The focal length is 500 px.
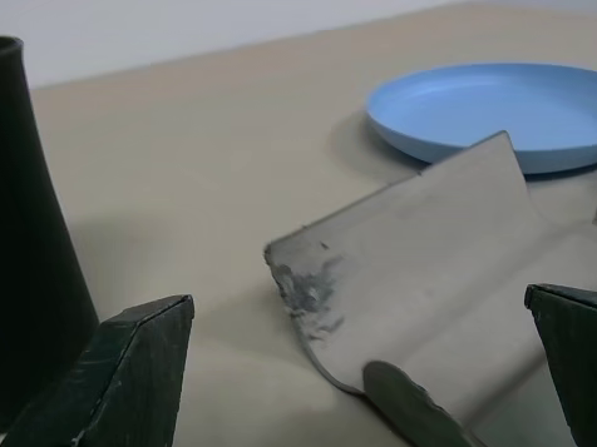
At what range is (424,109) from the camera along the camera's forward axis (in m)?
0.388

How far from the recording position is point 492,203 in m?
0.232

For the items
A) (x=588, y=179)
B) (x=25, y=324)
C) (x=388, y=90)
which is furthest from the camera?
(x=388, y=90)

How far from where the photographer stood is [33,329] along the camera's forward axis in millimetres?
157

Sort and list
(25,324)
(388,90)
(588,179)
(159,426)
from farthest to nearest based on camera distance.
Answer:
(388,90)
(588,179)
(25,324)
(159,426)

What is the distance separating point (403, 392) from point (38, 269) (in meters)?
0.119

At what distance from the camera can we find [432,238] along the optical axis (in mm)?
214

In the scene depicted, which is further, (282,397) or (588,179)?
(588,179)

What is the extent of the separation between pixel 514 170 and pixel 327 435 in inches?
6.31

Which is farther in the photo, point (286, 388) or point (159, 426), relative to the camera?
point (286, 388)

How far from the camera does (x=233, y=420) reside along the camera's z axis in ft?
0.532

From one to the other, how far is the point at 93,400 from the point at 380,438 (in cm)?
11.6

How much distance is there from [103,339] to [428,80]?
1.319 feet

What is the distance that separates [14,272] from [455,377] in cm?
14.6

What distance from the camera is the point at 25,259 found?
0.486 ft

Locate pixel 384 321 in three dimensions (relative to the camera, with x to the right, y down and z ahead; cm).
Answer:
(3.4, 3.9, 19.4)

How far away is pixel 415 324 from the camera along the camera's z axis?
0.193 m

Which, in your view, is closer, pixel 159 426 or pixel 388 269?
pixel 159 426

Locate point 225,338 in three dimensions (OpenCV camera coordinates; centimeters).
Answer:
(-2.9, 4.7, 19.6)

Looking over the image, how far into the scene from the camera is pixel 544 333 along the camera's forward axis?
9.3 cm

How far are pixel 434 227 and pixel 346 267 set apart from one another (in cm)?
4.7

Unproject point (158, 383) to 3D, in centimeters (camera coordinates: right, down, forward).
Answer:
(-2.3, 2.7, 8.0)

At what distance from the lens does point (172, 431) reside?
0.086 m
